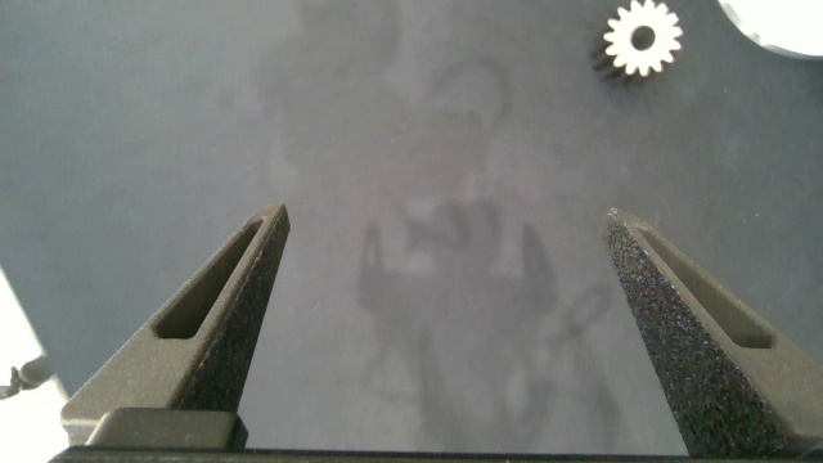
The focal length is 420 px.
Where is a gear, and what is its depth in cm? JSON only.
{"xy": [641, 37], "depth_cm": 24.4}
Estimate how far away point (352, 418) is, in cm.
29.8
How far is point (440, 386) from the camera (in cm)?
29.2
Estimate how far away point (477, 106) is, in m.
0.272
